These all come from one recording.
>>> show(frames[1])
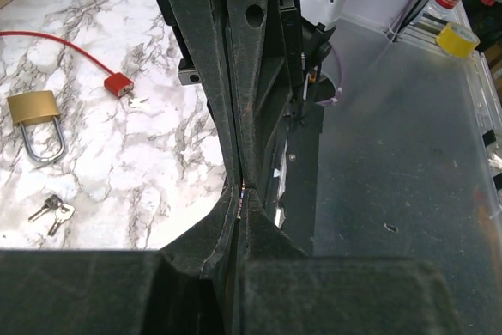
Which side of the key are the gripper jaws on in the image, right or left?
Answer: right
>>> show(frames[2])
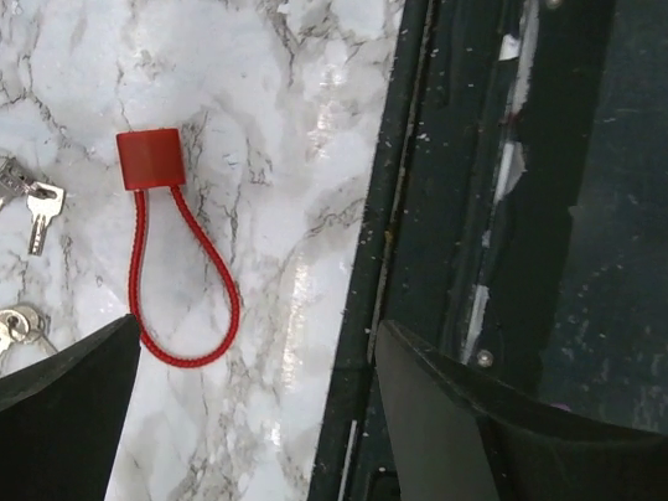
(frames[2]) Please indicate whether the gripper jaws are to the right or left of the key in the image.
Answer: right
